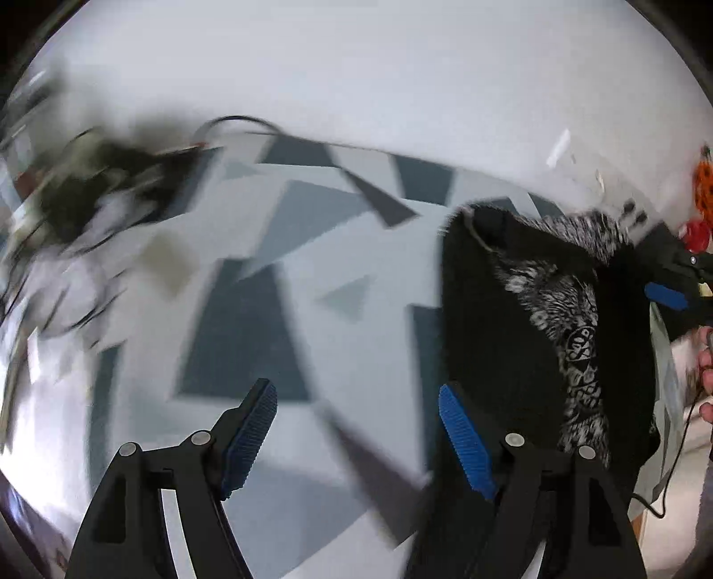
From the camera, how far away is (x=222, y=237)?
23.2cm

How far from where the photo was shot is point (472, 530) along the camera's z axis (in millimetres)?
138

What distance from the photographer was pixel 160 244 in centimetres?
21.0

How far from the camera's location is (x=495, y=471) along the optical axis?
0.061 m

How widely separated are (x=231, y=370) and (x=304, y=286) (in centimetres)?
9.0

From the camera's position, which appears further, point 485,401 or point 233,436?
point 485,401

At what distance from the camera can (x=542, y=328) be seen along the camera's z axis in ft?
0.738

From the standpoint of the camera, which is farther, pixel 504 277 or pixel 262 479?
pixel 504 277

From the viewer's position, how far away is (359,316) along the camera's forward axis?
0.722 feet

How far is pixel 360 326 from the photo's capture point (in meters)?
0.216

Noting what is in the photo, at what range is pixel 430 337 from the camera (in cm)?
22.1

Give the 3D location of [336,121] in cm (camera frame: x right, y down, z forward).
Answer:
(-3.0, -26.6, 32.4)

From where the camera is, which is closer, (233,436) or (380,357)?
(233,436)

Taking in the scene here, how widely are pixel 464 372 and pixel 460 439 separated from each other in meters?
0.131

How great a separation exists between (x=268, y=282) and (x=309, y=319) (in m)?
0.047

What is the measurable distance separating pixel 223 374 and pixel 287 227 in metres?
0.150

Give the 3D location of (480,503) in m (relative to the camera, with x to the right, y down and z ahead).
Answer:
(0.091, 0.143, 0.149)
